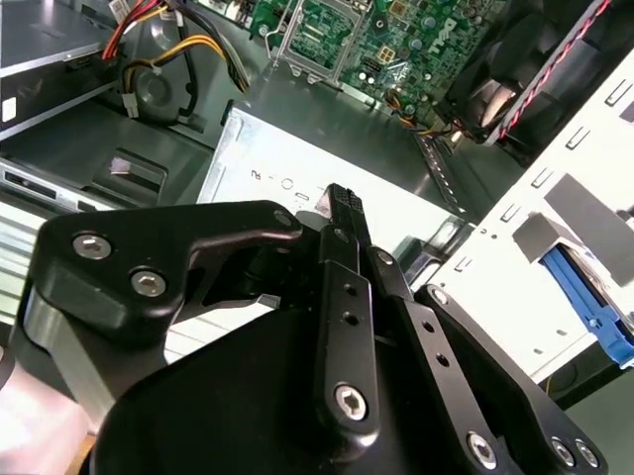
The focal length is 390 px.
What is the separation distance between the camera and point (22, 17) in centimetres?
24.2

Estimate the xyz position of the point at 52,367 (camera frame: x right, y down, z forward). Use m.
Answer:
(-0.053, 0.027, 0.078)

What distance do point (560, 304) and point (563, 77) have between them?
369mm

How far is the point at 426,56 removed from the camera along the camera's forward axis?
11.77 inches

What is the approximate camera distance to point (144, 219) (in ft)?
0.283

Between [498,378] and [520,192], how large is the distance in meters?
0.123

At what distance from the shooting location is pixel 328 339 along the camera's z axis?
0.074m

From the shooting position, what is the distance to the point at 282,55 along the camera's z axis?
0.281 meters

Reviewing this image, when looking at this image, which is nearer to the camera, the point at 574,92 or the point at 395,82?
the point at 574,92

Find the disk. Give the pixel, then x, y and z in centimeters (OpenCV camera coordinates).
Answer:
(586, 303), at (21.8, 5.4, 31.2)

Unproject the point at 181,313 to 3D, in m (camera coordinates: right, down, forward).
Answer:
(-0.032, 0.018, 0.093)

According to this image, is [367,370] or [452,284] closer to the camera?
[367,370]

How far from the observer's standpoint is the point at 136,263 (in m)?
0.074

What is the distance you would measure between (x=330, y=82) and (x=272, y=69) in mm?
45

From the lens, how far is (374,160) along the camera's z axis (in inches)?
8.84

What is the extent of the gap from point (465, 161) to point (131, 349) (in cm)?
26.2

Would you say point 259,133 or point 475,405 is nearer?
point 475,405

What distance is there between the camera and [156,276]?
0.242ft
